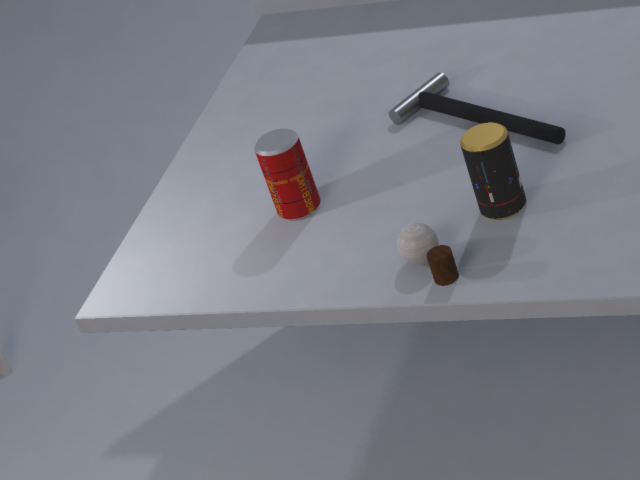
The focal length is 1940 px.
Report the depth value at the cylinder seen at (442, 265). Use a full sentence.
From the viewpoint of this photo, the cylinder seen at (442, 265) is 8.4 ft away.
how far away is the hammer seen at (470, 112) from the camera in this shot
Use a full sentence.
Measured from the camera, the hammer seen at (470, 112) is 9.4 ft away.
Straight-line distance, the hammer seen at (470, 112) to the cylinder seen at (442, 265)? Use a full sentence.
From the hammer seen at (470, 112) to the cylinder seen at (442, 265) it is 1.3 ft.
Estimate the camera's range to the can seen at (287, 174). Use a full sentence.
The image puts the can seen at (287, 174) at a depth of 9.1 ft.
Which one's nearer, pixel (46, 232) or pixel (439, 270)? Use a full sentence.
Comparing pixel (46, 232) and pixel (439, 270), the smaller distance from the camera belongs to pixel (439, 270).
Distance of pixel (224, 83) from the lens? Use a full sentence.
Pixel (224, 83) appears at a camera distance of 10.5 ft.
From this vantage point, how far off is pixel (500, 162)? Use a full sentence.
The depth of pixel (500, 162) is 8.5 ft.
